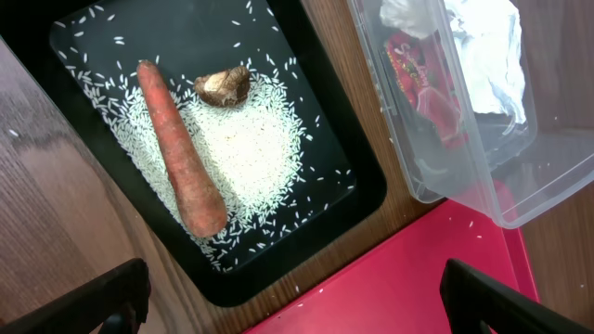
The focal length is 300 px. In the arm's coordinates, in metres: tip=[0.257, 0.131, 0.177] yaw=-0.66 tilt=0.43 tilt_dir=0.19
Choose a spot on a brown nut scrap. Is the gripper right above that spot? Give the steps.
Brown nut scrap: pixel (221, 87)
Spot straight below the gripper: (236, 178)
Gap right in the picture ≈ -0.013 m
Gap up in the picture ≈ 0.075 m
Picture right, in the arm's axes = (cos(yaw), sin(yaw)) = (cos(-0.66), sin(-0.66)) = (0.790, -0.613)
Picture up, in the arm's axes = (-sin(yaw), cos(yaw)) = (0.613, 0.790)
Move = gap right * picture right + gap up * picture up = -0.013 * (0.790, -0.613) + 0.075 * (0.613, 0.790) = (0.036, 0.067) m
New position = tip + move = (0.257, 0.131) + (0.036, 0.067) = (0.293, 0.198) m
Distance to move = sqrt(0.036^2 + 0.067^2) = 0.076 m
Lined up (within 0.02 m)? 0.076 >= 0.02, so no
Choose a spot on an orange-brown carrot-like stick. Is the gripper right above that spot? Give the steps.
Orange-brown carrot-like stick: pixel (200, 203)
Spot straight below the gripper: (236, 178)
Gap right in the picture ≈ -0.030 m
Gap up in the picture ≈ -0.012 m
Picture right, in the arm's axes = (cos(yaw), sin(yaw)) = (cos(-0.66), sin(-0.66)) = (0.790, -0.613)
Picture up, in the arm's axes = (-sin(yaw), cos(yaw)) = (0.613, 0.790)
Move = gap right * picture right + gap up * picture up = -0.030 * (0.790, -0.613) + (-0.012) * (0.613, 0.790) = (-0.031, 0.009) m
New position = tip + move = (0.257, 0.131) + (-0.031, 0.009) = (0.226, 0.140) m
Distance to move = sqrt((-0.031)^2 + 0.009^2) = 0.032 m
Lined up (within 0.02 m)? 0.032 >= 0.02, so no
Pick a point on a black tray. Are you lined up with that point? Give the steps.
Black tray: pixel (229, 288)
Spot straight below the gripper: (236, 178)
Gap right in the picture ≈ -0.009 m
Gap up in the picture ≈ -0.098 m
Picture right, in the arm's axes = (cos(yaw), sin(yaw)) = (cos(-0.66), sin(-0.66)) = (0.790, -0.613)
Picture up, in the arm's axes = (-sin(yaw), cos(yaw)) = (0.613, 0.790)
Move = gap right * picture right + gap up * picture up = -0.009 * (0.790, -0.613) + (-0.098) * (0.613, 0.790) = (-0.067, -0.072) m
New position = tip + move = (0.257, 0.131) + (-0.067, -0.072) = (0.190, 0.059) m
Distance to move = sqrt((-0.067)^2 + (-0.072)^2) = 0.098 m
Lined up (within 0.02 m)? 0.098 >= 0.02, so no
